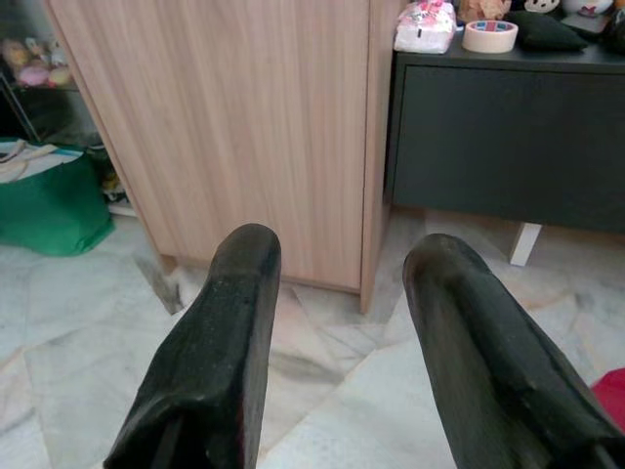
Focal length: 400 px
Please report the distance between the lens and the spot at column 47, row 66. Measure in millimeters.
Approximately 1157 millimeters.

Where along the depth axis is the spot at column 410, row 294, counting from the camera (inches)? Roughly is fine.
Its depth is about 4 inches.

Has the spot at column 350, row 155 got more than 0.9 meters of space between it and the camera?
no

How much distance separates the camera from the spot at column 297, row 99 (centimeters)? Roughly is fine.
Its depth is about 66 centimeters.

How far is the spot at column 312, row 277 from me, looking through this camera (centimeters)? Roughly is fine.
The depth is 96 centimeters.

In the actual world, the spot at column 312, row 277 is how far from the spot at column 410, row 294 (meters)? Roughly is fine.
They're about 0.86 meters apart.

